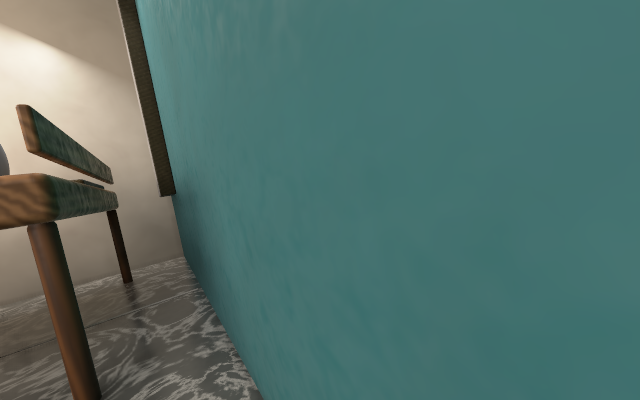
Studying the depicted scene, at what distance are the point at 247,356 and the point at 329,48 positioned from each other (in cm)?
84.2

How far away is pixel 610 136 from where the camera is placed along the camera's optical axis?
95 millimetres

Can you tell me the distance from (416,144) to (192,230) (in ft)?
4.830

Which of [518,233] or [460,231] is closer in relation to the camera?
[518,233]

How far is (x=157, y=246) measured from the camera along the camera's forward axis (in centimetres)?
239.8

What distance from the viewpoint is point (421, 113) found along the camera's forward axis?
0.157 metres

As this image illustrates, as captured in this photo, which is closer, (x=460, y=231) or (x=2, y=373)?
(x=460, y=231)

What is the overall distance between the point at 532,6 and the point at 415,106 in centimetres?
6.4

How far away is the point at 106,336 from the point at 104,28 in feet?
8.181

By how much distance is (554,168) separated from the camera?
110mm

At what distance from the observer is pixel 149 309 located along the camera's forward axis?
139.1 centimetres

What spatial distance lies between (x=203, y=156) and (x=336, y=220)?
0.635 meters

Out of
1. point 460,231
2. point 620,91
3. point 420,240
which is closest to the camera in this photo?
point 620,91

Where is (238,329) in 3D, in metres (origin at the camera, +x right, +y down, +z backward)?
(-0.256, 0.408, -0.807)

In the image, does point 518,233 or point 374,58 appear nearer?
point 518,233

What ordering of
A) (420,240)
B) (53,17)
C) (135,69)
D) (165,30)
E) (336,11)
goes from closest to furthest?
(420,240) → (336,11) → (165,30) → (135,69) → (53,17)

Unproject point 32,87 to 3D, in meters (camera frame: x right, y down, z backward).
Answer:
(-2.205, -0.863, -1.966)

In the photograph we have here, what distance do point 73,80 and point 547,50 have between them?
9.959 feet

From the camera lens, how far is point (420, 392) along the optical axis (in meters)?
0.201

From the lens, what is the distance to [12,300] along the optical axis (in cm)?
190.3

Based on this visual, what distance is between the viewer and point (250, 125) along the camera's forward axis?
39.6cm

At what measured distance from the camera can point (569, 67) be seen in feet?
0.331

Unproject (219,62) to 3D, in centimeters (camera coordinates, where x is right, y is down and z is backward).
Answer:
(-18.2, -24.9, -46.5)
